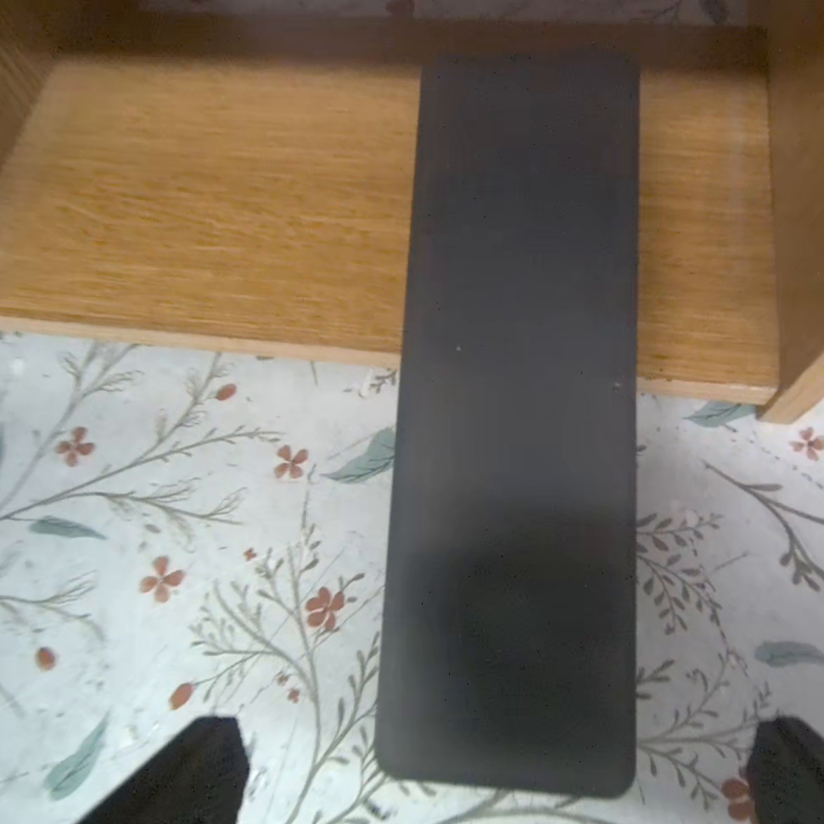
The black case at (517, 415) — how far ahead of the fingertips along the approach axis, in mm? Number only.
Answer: 85
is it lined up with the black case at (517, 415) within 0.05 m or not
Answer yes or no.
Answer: yes
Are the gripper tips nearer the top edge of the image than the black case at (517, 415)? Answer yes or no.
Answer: no
